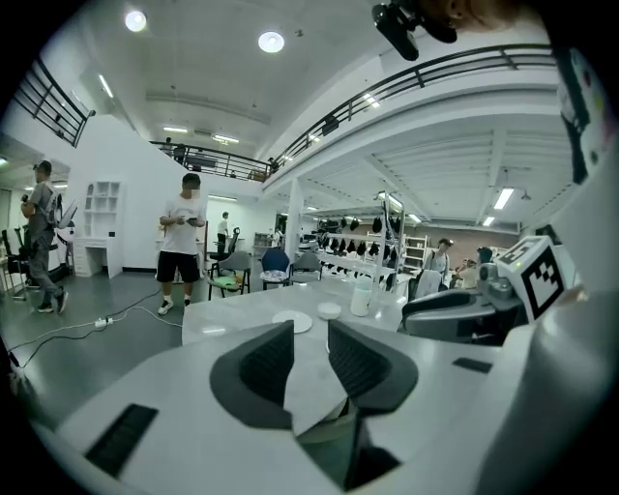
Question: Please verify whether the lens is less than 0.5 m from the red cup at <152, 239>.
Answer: I can't see the red cup here.

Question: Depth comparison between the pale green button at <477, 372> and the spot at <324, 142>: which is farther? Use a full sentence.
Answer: I can't tell, because I don't see any pale green button.

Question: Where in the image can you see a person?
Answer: <182, 241>

